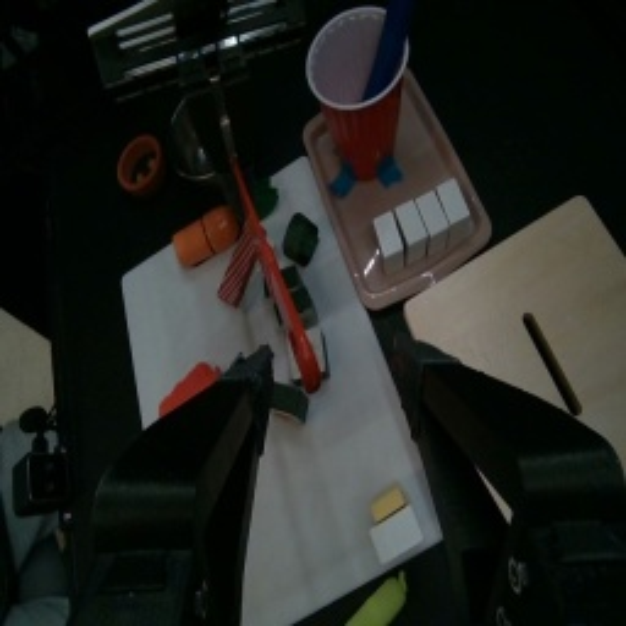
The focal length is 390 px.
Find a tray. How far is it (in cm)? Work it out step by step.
Location: (424, 155)
Edges: (331, 222), (458, 160)
Size in pixels = sqrt((458 - 331)**2 + (222 - 160)**2) = 141 px
Real size ~ 14.6 cm
Depth = focal length * real size / size in pixels = 390 * 14.6 / 141 = 40.4 cm
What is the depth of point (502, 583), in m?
0.079
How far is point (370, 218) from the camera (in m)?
0.428
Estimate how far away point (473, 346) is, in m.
0.268
